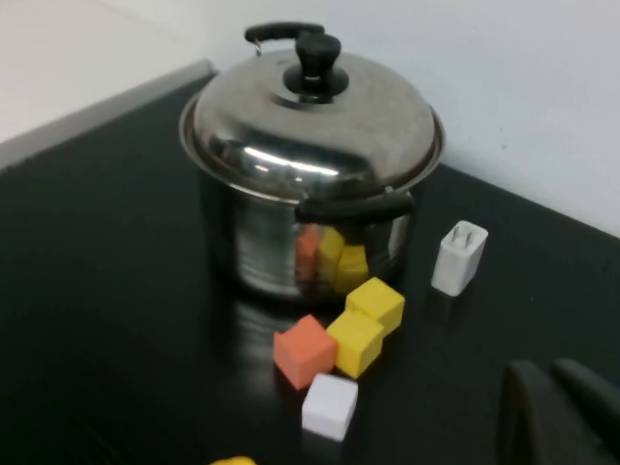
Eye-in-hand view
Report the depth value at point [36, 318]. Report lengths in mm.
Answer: Approx. 490 mm.
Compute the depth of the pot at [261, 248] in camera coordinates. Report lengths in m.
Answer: Approx. 0.478 m.
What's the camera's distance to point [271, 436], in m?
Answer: Approx. 0.430 m.
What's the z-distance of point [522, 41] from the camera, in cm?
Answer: Approx. 60.9 cm.
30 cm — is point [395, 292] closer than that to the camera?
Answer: No.
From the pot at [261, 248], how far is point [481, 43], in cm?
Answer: Approx. 34.5 cm.
